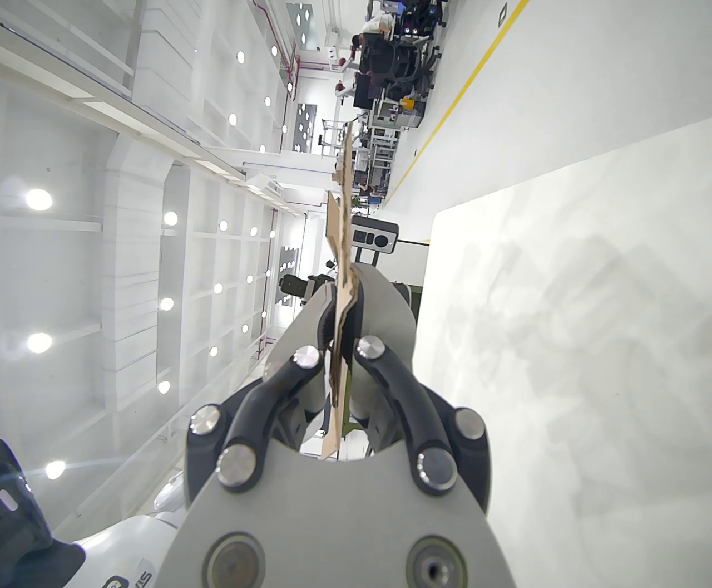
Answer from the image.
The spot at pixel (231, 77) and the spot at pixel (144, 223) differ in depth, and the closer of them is the spot at pixel (144, 223).
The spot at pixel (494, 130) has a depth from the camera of 5.5ft.
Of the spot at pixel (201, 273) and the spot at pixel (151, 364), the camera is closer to the spot at pixel (151, 364).
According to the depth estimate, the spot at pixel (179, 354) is 15.5ft from the camera.
